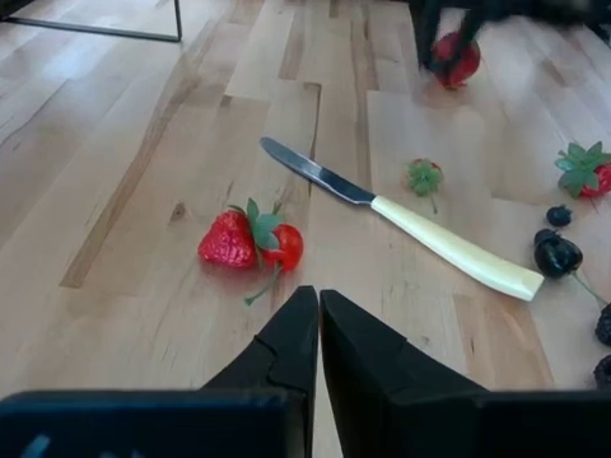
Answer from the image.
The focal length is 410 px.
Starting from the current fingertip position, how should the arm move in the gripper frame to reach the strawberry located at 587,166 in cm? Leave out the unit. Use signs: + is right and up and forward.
21.1, 0.0, 19.8
